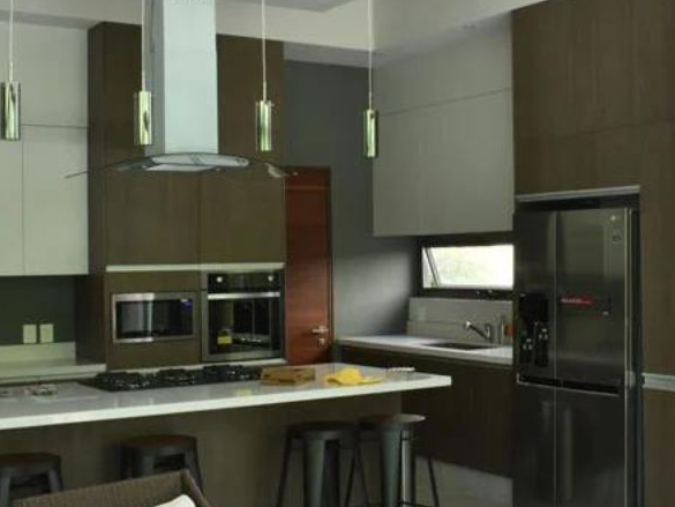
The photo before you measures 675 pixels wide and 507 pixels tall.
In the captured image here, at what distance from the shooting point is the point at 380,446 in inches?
210

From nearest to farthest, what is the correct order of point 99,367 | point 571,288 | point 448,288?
point 571,288
point 99,367
point 448,288

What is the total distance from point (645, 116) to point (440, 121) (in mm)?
2306

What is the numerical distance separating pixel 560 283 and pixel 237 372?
5.89 feet

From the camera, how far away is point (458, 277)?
818 centimetres

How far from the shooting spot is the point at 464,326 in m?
7.81

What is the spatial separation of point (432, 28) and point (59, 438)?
361 centimetres

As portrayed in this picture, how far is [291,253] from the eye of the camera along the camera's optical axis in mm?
8291

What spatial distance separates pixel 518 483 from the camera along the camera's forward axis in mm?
6159

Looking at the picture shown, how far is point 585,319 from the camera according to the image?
5681 mm

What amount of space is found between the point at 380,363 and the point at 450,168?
146cm

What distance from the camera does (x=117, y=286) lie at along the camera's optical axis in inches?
266

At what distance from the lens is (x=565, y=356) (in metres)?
5.80

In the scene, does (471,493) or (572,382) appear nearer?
(572,382)

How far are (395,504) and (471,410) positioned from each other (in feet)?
6.20

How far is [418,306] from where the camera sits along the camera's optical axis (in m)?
8.32

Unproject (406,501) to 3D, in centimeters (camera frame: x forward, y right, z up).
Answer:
(573, 37, -131)

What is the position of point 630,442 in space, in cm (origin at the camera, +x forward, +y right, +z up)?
(545, 151, -98)

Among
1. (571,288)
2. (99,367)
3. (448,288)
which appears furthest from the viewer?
(448,288)

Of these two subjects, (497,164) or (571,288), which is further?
(497,164)

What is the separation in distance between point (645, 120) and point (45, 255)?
3.74 m

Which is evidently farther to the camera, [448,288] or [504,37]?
[448,288]

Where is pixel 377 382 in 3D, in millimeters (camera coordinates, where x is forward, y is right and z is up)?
(5280, 200, -629)
